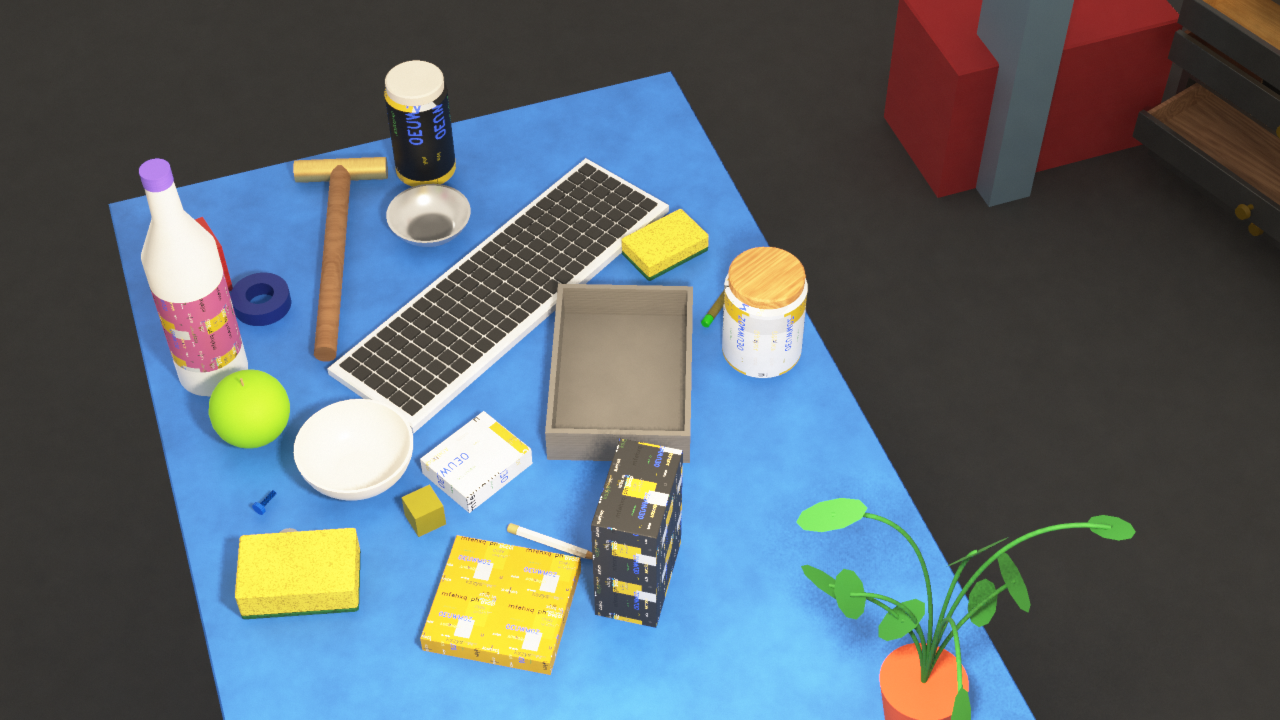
Depth to the box located at (637, 532), please.
1. 6.46 m
2. 3.21 m
3. 1.60 m
-> 3
From the spot at (953, 37), how far is the box located at (637, 532)?
1. 1.73 m
2. 3.67 m
3. 2.52 m
-> 1
How far from the camera would you say the bottle located at (188, 288) is?
1. 1.78 m
2. 2.61 m
-> 1
Taking depth into account, what's the distance between the bowl located at (354, 449) and the bottle located at (188, 288)?
1. 0.13 m
2. 0.45 m
3. 0.24 m
4. 0.07 m
-> 3
What's the range from the camera to the keyboard located at (496, 293)?
1. 4.00 m
2. 2.81 m
3. 5.69 m
4. 1.98 m
-> 4
Is the spot at (776, 199) at less than 7.9 m from the camera?
1. Yes
2. No
-> 1
